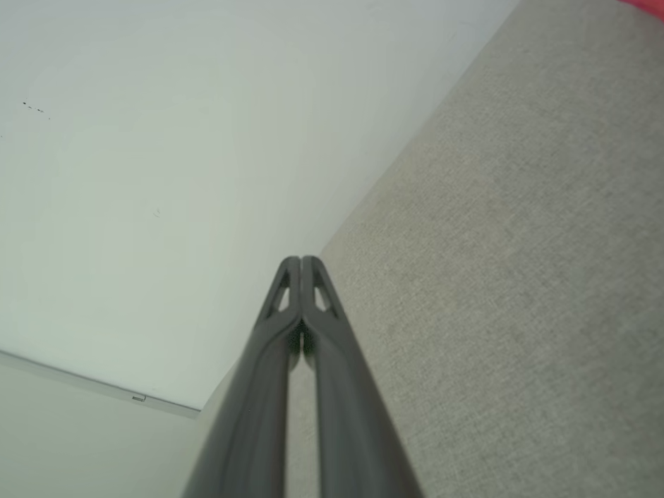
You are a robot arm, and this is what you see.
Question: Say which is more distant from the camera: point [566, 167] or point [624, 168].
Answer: point [566, 167]

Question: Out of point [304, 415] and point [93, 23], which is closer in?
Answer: point [304, 415]

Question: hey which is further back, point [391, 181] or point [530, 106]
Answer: point [391, 181]

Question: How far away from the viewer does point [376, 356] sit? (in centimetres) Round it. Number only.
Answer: 27

